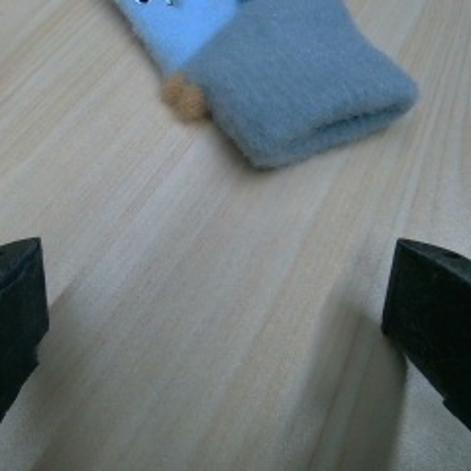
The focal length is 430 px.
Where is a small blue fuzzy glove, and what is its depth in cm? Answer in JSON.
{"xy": [271, 61], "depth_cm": 12.5}
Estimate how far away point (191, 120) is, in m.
0.133
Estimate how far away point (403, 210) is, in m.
0.119
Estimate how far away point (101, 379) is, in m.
0.098
